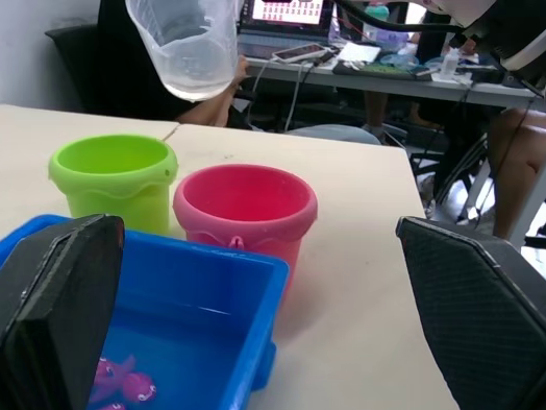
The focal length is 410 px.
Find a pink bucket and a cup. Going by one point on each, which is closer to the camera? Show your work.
Pink bucket: pixel (258, 209), depth ≈ 36.2 cm
Cup: pixel (120, 176), depth ≈ 32.9 cm
Comparison: 32.9 < 36.2
Closer: cup
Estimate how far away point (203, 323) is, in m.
0.29
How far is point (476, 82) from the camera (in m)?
1.02
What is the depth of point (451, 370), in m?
0.08
